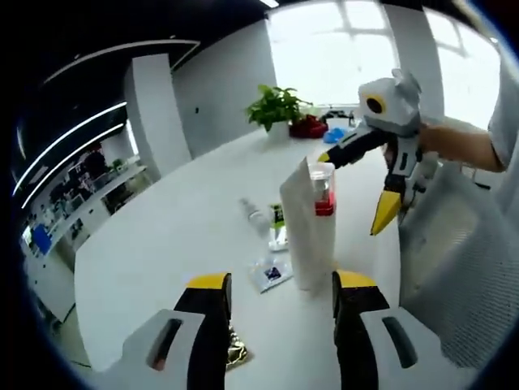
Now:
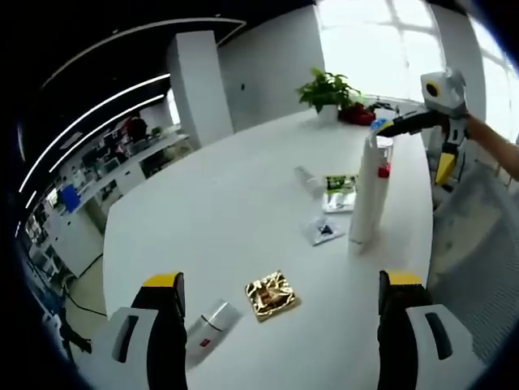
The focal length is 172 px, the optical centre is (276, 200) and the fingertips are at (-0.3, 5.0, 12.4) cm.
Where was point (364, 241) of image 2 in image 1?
[312, 286]
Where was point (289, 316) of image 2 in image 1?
[244, 370]
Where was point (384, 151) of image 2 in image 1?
[325, 182]
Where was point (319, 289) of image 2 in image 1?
[271, 341]
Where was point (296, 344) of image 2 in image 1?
out of view
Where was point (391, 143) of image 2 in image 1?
[331, 172]
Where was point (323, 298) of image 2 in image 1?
[277, 350]
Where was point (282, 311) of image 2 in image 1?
[236, 366]
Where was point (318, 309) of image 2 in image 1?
[272, 361]
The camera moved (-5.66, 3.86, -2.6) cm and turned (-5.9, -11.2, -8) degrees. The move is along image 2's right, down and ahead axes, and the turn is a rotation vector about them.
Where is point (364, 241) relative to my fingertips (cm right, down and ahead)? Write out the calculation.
In image 1: (312, 286)
Lens distortion: too large to triangulate
Depth ≈ 22.1 cm
Right of the camera ≈ 12.8 cm
Down from the camera ≈ 6.0 cm
From the fingertips = (right, down, depth) - fingertips = (12.8, 6.0, 22.1) - (-0.3, 5.0, 12.4) = (13.1, 1.0, 9.7) cm
Would closing now pinch that exact spot? no
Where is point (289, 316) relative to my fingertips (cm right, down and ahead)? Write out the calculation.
In image 1: (244, 370)
Lens distortion: too large to triangulate
Depth ≈ 18.7 cm
Right of the camera ≈ 1.8 cm
Down from the camera ≈ 15.1 cm
From the fingertips = (right, down, depth) - fingertips = (1.8, 15.1, 18.7) - (-0.3, 5.0, 12.4) = (2.1, 10.1, 6.3) cm
Would closing now pinch that exact spot? no
